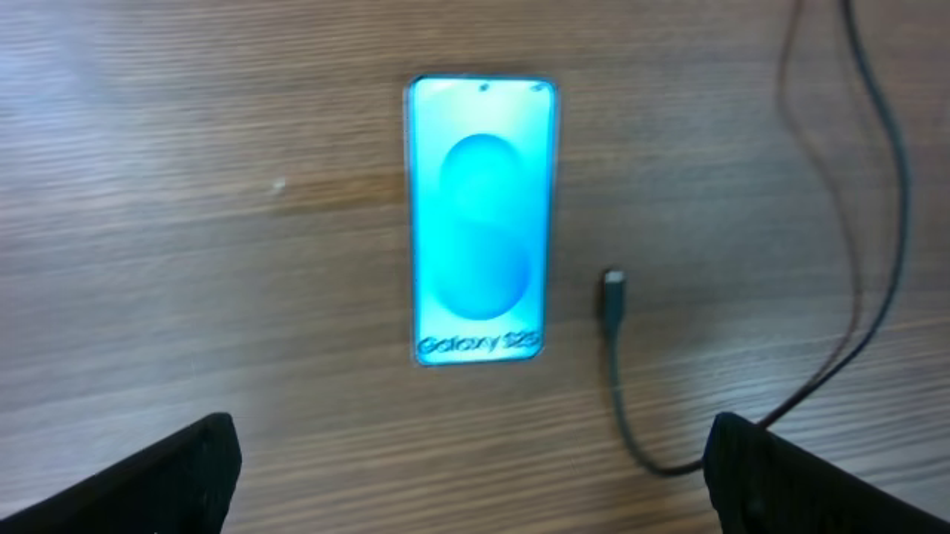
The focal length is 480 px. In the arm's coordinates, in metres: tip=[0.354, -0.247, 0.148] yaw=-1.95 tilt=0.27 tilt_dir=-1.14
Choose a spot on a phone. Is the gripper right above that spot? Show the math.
Phone: pixel (480, 117)
Where the gripper would land: (417, 256)
Gap right in the image ≈ 0.031 m
Gap up in the image ≈ 0.066 m
Image right, in the arm's axes = (cos(yaw), sin(yaw)) = (cos(-1.95), sin(-1.95)) = (-0.370, -0.929)
Image up, in the arm's axes = (-sin(yaw), cos(yaw)) = (0.929, -0.370)
Move = gap right × image right + gap up × image up = 0.031 × (-0.370, -0.929) + 0.066 × (0.929, -0.370) = (0.050, -0.053) m
New position = tip + move = (0.354, -0.247) + (0.050, -0.053) = (0.404, -0.300) m
Length of the move = √(0.050² + (-0.053)²) = 0.073 m
Lined up (within 0.02 m)? 0.073 ≥ 0.02, so no
